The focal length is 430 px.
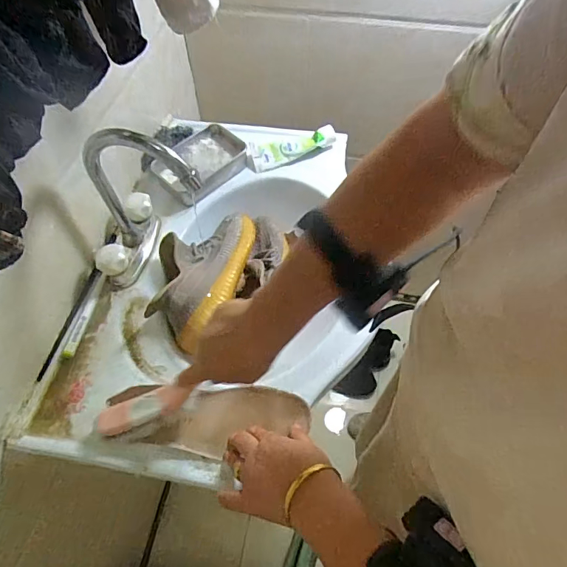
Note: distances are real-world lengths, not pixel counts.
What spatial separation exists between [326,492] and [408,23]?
2.428 feet

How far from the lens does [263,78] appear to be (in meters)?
0.87

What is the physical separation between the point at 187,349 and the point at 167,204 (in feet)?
1.04

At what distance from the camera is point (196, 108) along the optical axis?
89.8 centimetres

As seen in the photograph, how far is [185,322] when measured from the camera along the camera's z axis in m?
0.57

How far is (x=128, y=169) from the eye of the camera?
71.9 centimetres

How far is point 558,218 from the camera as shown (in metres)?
0.19

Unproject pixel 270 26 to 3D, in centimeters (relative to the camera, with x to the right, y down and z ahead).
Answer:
(-2.3, -45.8, 77.4)

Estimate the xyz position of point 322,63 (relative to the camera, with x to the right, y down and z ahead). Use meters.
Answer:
(0.075, -0.418, 0.825)

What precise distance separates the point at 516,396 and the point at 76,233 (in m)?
0.57

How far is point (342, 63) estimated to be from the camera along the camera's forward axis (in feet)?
2.69

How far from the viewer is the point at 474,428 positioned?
8.67 inches

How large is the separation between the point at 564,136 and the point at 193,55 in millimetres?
801

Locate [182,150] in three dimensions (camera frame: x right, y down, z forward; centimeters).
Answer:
(-17.3, -22.8, 74.3)

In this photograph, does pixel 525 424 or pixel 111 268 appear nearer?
pixel 525 424

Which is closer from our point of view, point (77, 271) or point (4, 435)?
point (4, 435)

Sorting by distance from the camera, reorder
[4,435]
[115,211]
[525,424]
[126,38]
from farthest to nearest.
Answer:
1. [115,211]
2. [4,435]
3. [126,38]
4. [525,424]

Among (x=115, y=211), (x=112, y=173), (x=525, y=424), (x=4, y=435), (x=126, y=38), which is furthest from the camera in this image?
(x=112, y=173)

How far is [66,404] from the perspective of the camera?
541mm

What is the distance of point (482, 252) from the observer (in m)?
0.24

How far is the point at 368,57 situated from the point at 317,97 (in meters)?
0.13

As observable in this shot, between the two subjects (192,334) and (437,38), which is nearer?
(192,334)

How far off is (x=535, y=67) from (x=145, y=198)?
557 mm
